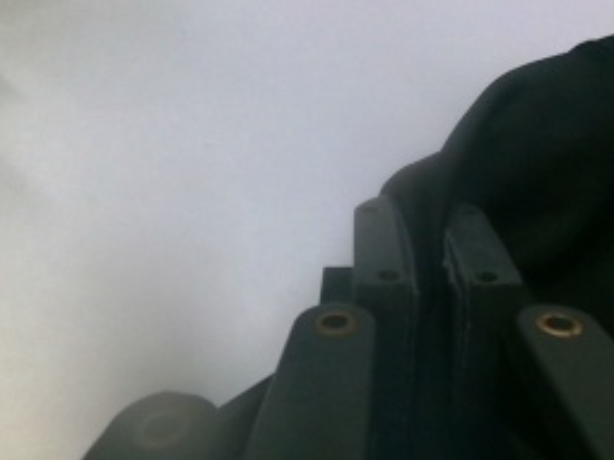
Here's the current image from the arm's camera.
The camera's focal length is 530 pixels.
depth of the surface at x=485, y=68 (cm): 17
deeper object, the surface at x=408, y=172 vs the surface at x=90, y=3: surface at x=90, y=3
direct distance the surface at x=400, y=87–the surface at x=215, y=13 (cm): 9
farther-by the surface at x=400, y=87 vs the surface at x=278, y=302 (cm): 3
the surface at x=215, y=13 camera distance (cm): 21
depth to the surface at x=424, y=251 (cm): 10
